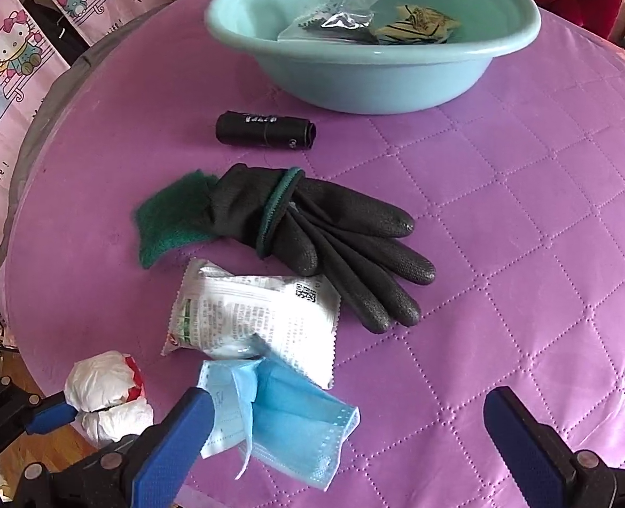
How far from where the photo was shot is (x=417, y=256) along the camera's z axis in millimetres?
184

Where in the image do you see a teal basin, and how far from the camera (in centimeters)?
(374, 85), 19.7 centimeters

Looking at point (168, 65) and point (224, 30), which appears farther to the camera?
point (168, 65)

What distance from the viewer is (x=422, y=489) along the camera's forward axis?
0.500ft

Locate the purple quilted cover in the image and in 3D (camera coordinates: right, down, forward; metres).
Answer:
[545, 245], at (0.158, -0.011, 0.185)

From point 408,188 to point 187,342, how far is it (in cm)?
17.7

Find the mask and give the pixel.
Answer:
[294,421]

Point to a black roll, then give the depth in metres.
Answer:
[264,130], 0.239 metres

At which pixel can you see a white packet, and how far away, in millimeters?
[251,314], 170 millimeters

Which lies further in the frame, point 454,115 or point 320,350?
point 454,115

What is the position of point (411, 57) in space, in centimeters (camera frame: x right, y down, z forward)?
(4.8, -10.6, 14.6)

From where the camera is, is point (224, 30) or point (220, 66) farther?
point (220, 66)

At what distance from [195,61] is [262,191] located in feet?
0.852

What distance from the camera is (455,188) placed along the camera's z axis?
0.704 feet

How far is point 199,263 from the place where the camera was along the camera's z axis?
21.8 centimetres

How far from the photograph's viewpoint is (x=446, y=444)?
0.158 meters

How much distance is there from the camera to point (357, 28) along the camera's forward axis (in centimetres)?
25.2

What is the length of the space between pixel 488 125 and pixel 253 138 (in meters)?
0.190

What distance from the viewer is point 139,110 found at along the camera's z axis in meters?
0.314

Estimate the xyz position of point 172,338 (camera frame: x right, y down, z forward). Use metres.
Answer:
(-0.089, 0.050, 0.189)

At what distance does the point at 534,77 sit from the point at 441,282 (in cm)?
25.2

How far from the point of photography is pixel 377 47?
149 mm
